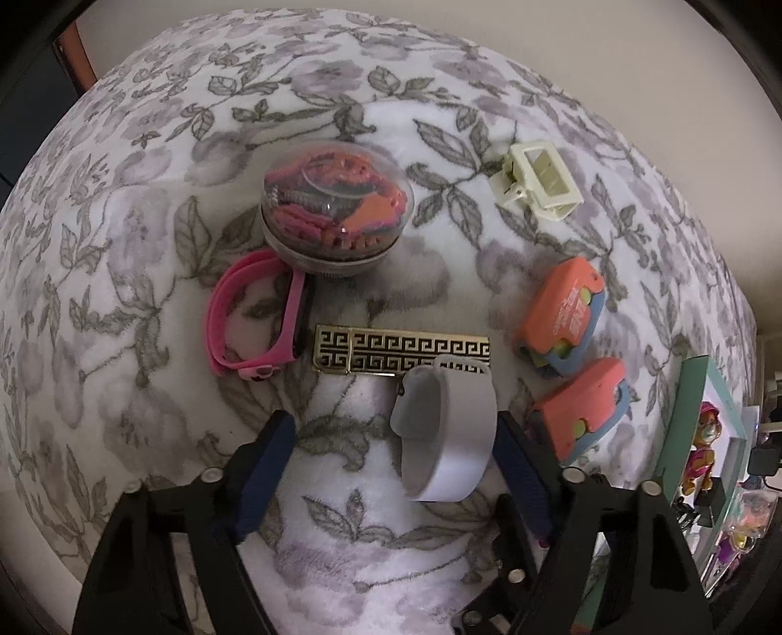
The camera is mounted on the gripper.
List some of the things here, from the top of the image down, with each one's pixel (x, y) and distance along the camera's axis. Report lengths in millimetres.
cream plastic clip: [534, 174]; 148 mm
round clear plastic container: [335, 208]; 108 mm
pink wristband: [263, 264]; 130 mm
orange and blue sharpener: [557, 329]; 134 mm
gold patterned lighter: [338, 349]; 125 mm
white wristband: [444, 416]; 94 mm
orange and blue sharpener: [575, 416]; 128 mm

